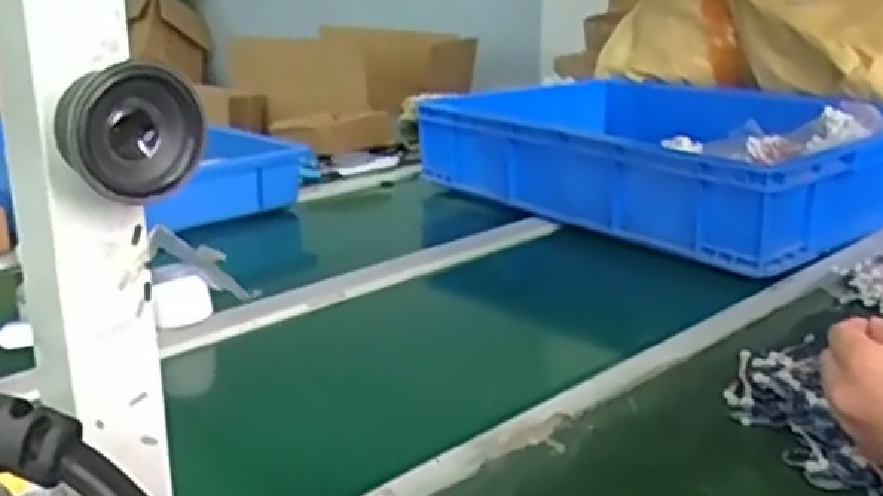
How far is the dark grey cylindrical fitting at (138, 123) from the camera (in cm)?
35.7
